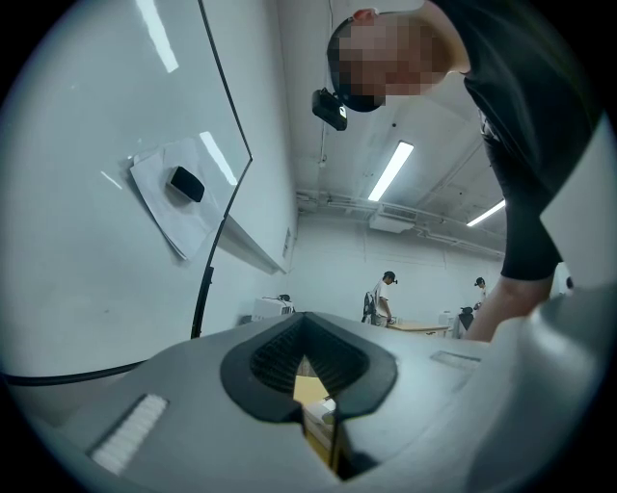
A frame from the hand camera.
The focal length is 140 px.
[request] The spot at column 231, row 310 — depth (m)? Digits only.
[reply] 1.22
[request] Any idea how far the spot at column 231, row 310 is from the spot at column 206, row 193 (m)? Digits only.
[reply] 1.20
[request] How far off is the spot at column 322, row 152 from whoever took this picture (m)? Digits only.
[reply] 1.91
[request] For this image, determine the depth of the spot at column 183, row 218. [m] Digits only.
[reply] 0.33
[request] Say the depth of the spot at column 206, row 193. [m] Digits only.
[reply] 0.41
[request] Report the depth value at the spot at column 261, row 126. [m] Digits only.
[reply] 0.99
